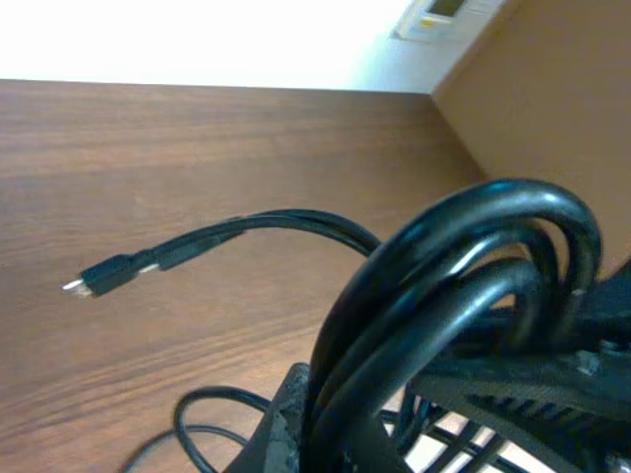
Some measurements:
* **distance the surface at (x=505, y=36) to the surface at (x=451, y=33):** 0.121 m
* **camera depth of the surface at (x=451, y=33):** 0.819 m
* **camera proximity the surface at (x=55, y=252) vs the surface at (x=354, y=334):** the surface at (x=354, y=334)
